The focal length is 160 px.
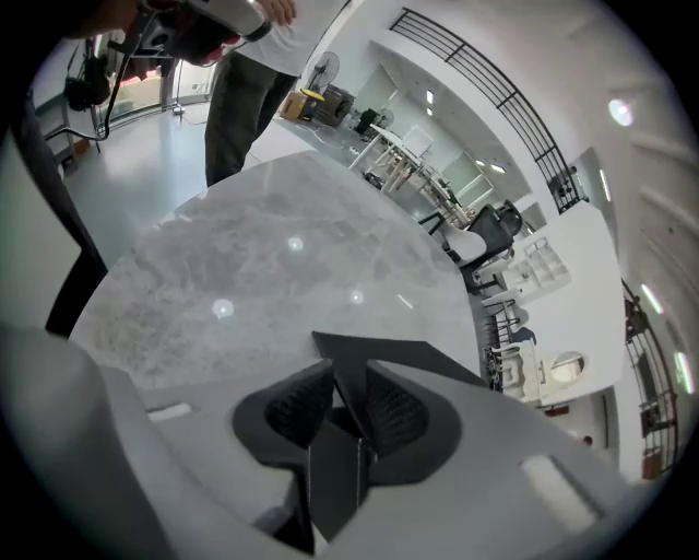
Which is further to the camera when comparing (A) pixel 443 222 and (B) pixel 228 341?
(A) pixel 443 222

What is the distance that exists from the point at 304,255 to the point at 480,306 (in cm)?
376.2

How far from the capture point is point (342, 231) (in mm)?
280

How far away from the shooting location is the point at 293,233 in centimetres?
22.2

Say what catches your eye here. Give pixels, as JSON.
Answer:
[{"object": "box", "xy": [415, 358]}]

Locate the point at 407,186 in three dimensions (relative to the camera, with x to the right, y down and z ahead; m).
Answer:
(1.484, -2.375, 3.822)

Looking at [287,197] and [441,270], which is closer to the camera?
[287,197]

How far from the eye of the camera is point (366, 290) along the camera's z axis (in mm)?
250

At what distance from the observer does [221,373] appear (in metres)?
0.112

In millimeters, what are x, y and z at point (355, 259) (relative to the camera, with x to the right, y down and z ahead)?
(8, -30, 267)

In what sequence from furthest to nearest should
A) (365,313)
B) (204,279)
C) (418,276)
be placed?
(418,276) → (365,313) → (204,279)

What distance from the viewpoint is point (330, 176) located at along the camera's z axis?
0.348m

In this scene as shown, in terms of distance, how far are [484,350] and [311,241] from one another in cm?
325.0

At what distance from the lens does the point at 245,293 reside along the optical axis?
0.155 meters

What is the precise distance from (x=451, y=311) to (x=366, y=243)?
28.7 centimetres

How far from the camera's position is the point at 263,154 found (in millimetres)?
1386

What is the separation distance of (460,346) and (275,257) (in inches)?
17.11

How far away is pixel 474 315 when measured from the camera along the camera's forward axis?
2460 mm
